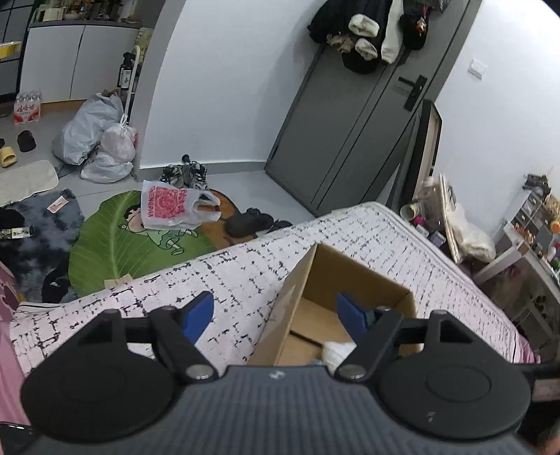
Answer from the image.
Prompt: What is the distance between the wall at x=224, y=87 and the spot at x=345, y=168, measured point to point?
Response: 80.2 cm

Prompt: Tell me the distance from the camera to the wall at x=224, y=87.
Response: 115.0 cm

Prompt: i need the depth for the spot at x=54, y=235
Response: 70.1 cm

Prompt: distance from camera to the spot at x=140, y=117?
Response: 103.4 cm

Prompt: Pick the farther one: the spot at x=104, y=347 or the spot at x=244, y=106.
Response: The spot at x=244, y=106

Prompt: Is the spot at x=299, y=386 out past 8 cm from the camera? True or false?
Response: False

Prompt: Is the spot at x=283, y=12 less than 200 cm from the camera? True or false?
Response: True

